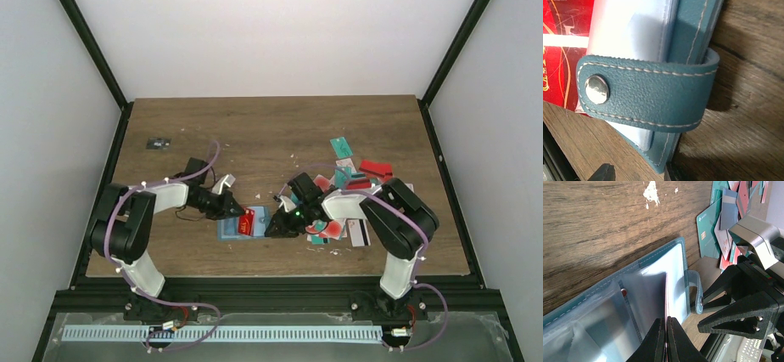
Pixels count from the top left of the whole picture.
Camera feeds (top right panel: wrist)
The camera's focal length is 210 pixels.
1. Where along the depth axis is the strap located at <648, 98>, counting from the camera? [cm] Round it.
6 cm.
2. What lateral and vertical jog brings the TCP onto the line toward the strap located at <648, 98>? [cm] Round it.
Right by 0 cm, up by 5 cm.
